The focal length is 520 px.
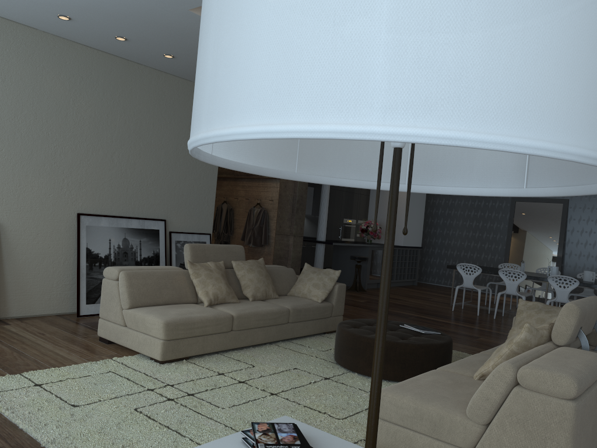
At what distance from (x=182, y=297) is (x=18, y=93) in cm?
268

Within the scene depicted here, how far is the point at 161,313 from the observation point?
172 inches

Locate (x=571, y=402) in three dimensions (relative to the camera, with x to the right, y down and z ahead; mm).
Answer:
(1200, 787, 2276)

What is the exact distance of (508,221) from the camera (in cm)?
1201

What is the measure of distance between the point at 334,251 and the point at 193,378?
754cm

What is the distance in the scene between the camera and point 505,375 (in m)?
2.45

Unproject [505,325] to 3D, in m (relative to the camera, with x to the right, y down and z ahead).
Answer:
(3.10, 1.52, 7.74)

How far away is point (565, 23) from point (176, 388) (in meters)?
3.54

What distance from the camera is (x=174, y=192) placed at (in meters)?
6.79

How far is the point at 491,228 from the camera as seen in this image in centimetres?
1226

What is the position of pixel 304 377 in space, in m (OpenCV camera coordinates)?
(0.04, 1.24, 4.18)

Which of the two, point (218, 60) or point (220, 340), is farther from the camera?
point (220, 340)

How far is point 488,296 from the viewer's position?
38.0ft

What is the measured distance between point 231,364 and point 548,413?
8.73 ft

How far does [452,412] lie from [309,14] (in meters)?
2.48

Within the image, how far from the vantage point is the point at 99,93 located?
5.90 metres

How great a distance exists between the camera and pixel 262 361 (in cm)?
451

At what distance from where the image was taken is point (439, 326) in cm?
717

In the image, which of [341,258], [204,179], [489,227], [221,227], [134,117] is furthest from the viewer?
[489,227]

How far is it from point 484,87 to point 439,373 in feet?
9.95

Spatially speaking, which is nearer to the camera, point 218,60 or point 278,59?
point 278,59

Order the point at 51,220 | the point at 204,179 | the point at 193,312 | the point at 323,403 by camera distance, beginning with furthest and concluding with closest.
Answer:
the point at 204,179, the point at 51,220, the point at 193,312, the point at 323,403

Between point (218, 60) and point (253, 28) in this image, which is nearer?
point (253, 28)
